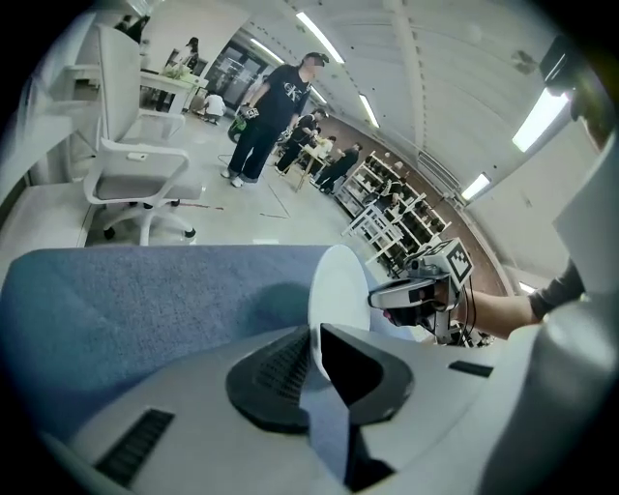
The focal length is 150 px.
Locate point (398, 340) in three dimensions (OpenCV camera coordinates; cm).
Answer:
(4.8, 4.9, 6.6)

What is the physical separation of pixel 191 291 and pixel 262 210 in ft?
5.07

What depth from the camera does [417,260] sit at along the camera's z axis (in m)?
0.23

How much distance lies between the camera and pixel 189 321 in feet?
0.29

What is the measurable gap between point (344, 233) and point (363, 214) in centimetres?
49.3

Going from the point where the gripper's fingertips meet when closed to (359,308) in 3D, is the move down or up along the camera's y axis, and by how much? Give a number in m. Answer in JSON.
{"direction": "down", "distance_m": 0.023}

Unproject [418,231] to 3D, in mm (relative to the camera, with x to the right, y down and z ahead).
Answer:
(2747, -505, 3245)

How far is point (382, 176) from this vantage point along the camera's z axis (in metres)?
3.64

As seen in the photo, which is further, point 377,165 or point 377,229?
point 377,165

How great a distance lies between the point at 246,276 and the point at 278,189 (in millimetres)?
2286

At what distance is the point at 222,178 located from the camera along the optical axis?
1.38 m

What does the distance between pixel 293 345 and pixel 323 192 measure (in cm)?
444.7

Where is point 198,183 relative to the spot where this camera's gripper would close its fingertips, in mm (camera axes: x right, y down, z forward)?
(-500, -351, 400)

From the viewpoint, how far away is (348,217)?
416.3 centimetres

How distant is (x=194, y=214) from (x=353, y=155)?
4.04 m

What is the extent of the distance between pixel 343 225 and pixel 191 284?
324.1cm

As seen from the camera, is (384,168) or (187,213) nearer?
(187,213)

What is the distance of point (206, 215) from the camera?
95.3cm

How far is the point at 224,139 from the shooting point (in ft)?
7.06

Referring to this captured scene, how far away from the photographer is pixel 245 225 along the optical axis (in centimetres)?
118.2

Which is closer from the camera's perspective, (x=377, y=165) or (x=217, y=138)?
(x=217, y=138)

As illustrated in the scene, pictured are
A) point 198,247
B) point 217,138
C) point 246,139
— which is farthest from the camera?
point 217,138

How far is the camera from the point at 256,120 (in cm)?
106.9

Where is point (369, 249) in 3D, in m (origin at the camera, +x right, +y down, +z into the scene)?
(1.419, -0.029, 3.392)

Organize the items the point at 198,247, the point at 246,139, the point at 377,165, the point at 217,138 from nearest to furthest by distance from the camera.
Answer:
the point at 198,247, the point at 246,139, the point at 217,138, the point at 377,165

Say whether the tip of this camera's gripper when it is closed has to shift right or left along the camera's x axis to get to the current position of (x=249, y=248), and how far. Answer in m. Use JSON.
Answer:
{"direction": "left", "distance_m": 0.089}

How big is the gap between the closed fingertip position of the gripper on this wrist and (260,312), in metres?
0.07
